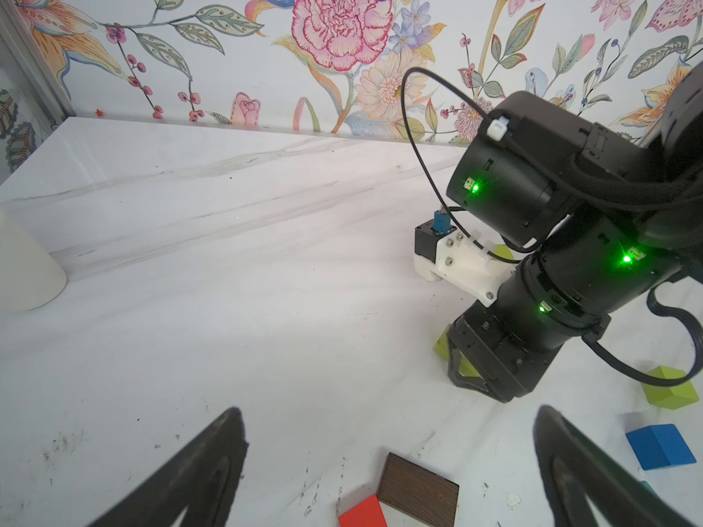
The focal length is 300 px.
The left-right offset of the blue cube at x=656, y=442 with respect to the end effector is 24.5 cm to the right.
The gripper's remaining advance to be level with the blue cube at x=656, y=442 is 10.6 cm.
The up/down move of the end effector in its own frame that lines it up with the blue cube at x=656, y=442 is 17.5 cm down.
